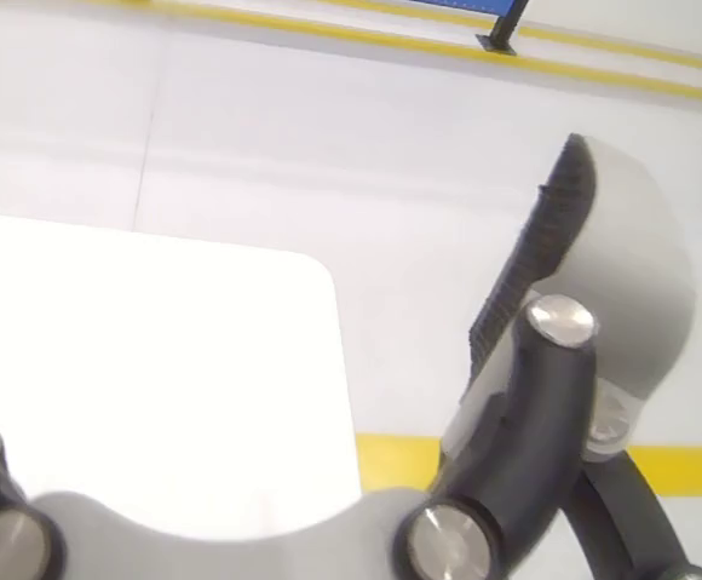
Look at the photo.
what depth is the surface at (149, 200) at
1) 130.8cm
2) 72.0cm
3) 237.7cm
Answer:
1) 130.8cm
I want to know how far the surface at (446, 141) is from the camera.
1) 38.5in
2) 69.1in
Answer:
2) 69.1in
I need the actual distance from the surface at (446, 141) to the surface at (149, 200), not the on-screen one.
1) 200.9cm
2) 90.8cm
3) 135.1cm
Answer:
2) 90.8cm
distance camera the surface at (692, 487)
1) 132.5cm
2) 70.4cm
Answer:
1) 132.5cm
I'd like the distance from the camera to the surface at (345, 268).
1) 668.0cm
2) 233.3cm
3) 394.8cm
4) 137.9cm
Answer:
4) 137.9cm
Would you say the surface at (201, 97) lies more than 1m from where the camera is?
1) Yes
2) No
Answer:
1) Yes
